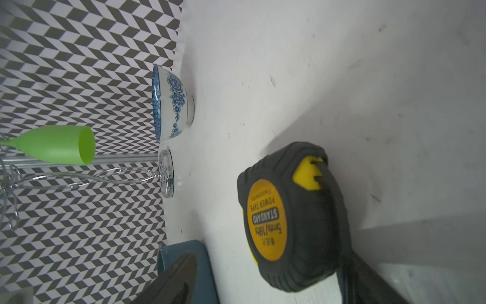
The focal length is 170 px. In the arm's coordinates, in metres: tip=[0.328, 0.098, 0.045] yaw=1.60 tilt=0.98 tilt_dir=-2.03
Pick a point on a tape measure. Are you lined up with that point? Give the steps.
Tape measure: at (289, 219)
Where the gripper would land if lowered vertically: (263, 256)
Offset right in the picture ≈ 0.021 m
Offset up in the picture ≈ 0.027 m
Picture right, in the arm's axes = (cos(yaw), sin(yaw)) = (cos(1.60), sin(1.60)) = (-0.029, 1.000)
Picture up, in the arm's axes = (-sin(yaw), cos(yaw)) = (-1.000, -0.029)
Move = offset right · picture right + offset up · picture up = 0.021 · (-0.029, 1.000) + 0.027 · (-1.000, -0.029) = (-0.028, 0.020) m
Goal = tip + move = (0.328, 0.098) + (-0.028, 0.020) = (0.300, 0.118) m
Distance to move = √((-0.028)² + 0.020²) = 0.034 m
Lined up (within 0.02 m)? 0.034 ≥ 0.02, so no
